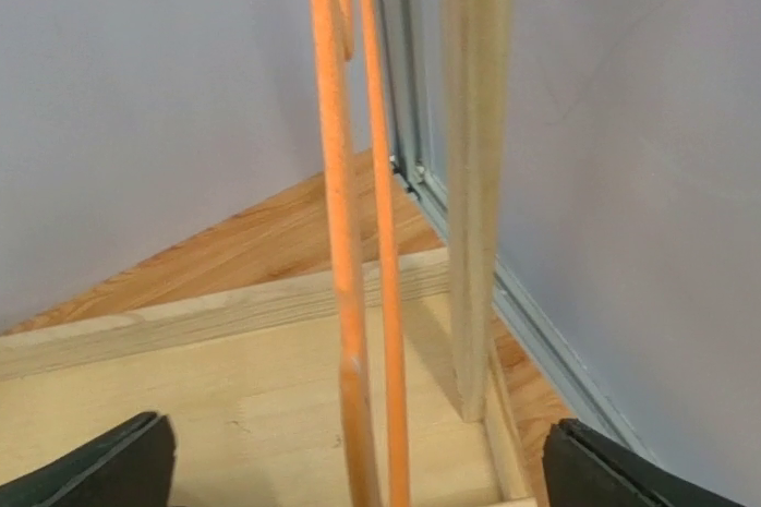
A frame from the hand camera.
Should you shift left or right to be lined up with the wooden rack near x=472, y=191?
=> Right
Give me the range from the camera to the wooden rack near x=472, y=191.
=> Around 12.6 inches
